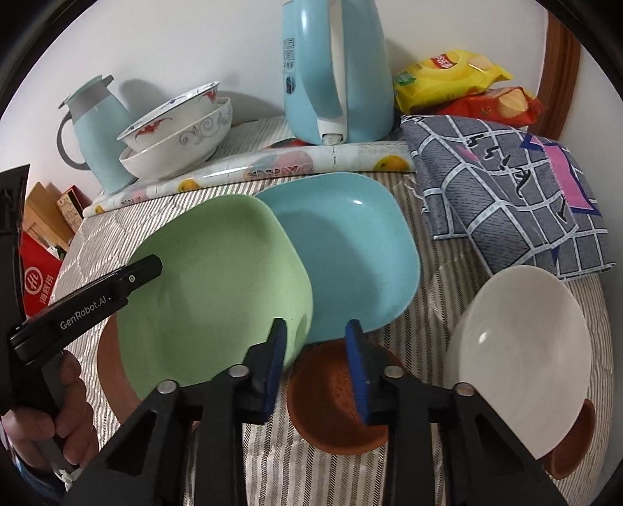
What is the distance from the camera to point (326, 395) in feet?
0.454

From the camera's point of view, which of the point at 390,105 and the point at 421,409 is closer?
the point at 421,409

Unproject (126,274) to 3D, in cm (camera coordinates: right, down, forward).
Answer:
(-12.6, 0.6, 12.2)

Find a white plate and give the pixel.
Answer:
(522, 350)

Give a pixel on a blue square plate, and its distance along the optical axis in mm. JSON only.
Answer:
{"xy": [351, 249], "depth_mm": 194}

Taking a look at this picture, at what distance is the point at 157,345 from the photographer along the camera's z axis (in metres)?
0.143

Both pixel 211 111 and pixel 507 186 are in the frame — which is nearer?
pixel 507 186

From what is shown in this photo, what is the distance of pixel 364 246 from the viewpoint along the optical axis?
19.2 centimetres

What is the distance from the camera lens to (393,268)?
0.170m

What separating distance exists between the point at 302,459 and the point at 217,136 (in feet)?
1.192

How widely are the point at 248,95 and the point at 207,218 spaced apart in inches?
12.39

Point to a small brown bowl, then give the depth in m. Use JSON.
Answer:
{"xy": [335, 401], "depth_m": 0.139}

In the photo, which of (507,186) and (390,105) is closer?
(507,186)

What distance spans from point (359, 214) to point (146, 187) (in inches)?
12.16

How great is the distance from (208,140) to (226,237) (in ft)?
0.602

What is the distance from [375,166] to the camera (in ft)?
0.763

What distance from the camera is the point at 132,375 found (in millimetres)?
113

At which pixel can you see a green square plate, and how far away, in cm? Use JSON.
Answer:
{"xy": [218, 288], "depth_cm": 16.4}

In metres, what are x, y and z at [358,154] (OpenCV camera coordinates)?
(0.044, -0.115, 0.228)

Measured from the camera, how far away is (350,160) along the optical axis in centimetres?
23.1

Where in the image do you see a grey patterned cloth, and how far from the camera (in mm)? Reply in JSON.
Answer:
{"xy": [506, 187], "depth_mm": 162}

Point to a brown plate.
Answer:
(109, 370)

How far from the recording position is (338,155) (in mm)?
231
